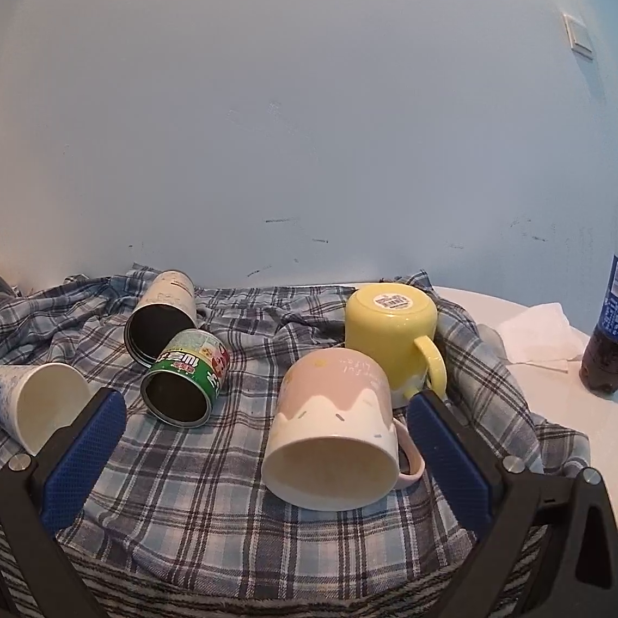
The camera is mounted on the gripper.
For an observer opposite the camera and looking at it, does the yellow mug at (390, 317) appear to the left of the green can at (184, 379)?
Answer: Yes
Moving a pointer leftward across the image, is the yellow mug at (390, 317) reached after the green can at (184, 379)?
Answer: No
